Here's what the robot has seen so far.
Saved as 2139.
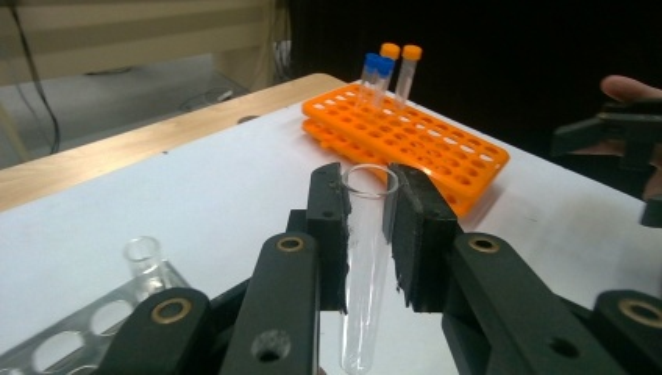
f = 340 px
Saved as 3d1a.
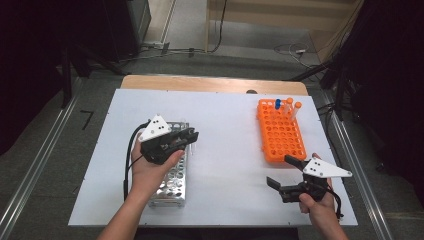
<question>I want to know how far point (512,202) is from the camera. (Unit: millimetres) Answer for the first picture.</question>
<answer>It's about 412 mm away.</answer>
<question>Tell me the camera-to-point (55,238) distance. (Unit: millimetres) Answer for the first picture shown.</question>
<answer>Maybe 292 mm.</answer>
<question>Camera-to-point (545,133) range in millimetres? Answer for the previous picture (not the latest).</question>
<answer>About 978 mm from the camera.</answer>
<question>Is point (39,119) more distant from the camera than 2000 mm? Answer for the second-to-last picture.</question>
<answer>no</answer>
